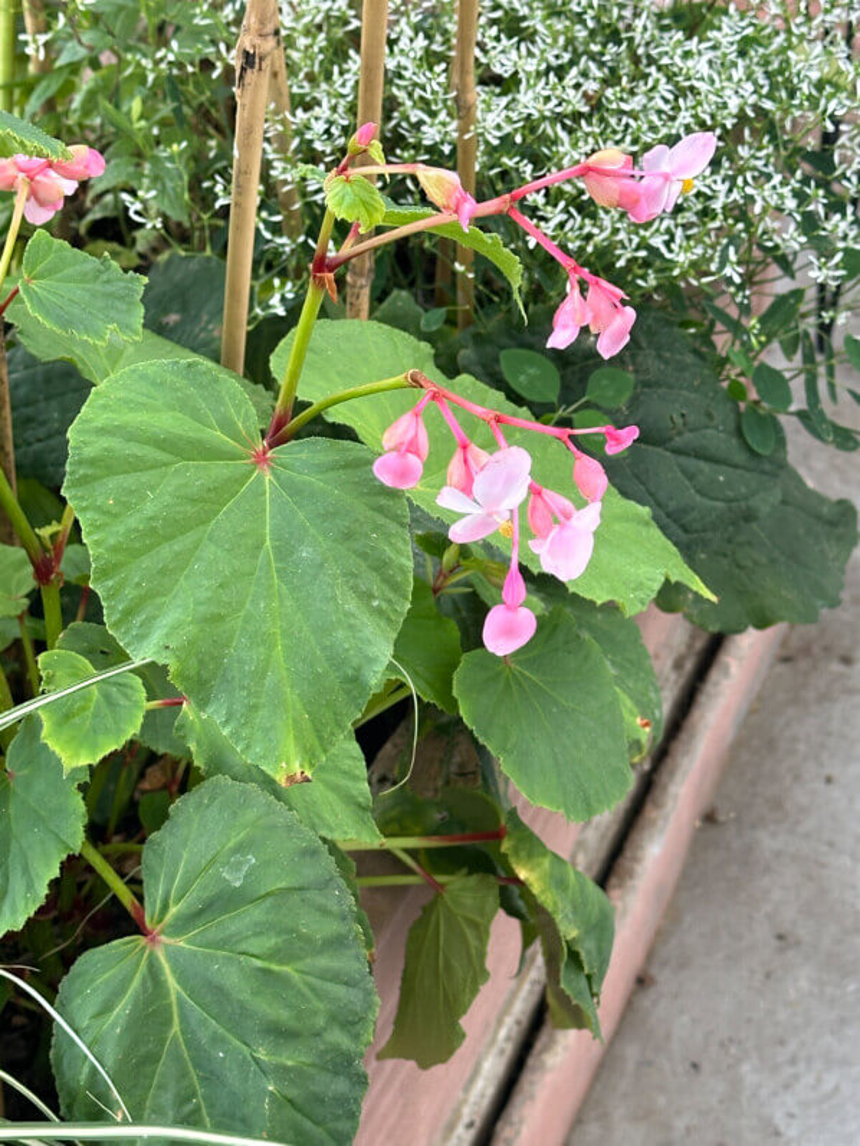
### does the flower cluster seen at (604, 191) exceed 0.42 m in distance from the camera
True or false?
true

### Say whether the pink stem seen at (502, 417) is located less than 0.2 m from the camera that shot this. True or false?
false

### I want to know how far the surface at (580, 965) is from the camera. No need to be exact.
0.79 m

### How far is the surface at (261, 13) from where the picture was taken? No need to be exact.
0.67 m

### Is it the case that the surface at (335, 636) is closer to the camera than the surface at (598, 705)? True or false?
true

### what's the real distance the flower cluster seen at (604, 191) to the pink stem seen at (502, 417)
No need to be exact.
0.08 m

